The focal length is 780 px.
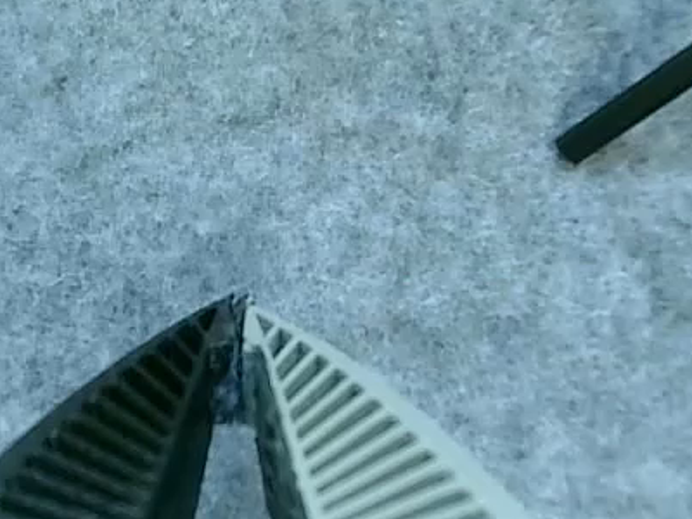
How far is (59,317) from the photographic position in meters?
0.148

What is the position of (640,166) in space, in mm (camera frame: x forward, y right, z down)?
(137, 50, -16)

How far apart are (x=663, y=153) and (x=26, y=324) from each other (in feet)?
0.393

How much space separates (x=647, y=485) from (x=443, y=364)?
0.037 metres

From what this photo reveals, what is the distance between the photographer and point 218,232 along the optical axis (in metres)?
0.145

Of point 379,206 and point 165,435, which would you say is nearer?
point 165,435

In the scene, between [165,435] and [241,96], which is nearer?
[165,435]

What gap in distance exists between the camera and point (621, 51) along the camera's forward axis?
0.138 meters

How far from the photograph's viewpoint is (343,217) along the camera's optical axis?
0.143 meters

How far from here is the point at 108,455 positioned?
9.6cm

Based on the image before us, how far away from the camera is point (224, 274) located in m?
0.144

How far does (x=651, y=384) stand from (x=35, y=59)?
12.6 cm

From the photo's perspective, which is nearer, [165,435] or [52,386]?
[165,435]

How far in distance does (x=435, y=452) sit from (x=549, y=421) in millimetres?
44

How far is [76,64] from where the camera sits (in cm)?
14.6

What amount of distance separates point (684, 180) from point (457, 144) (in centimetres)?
3.7

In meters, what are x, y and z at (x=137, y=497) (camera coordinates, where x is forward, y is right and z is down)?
(0.091, -0.024, 0.028)

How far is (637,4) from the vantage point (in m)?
0.138

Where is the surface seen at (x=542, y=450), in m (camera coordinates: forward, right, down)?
(0.137, 0.033, 0.032)

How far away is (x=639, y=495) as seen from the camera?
135 millimetres

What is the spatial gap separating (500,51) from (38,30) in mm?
88
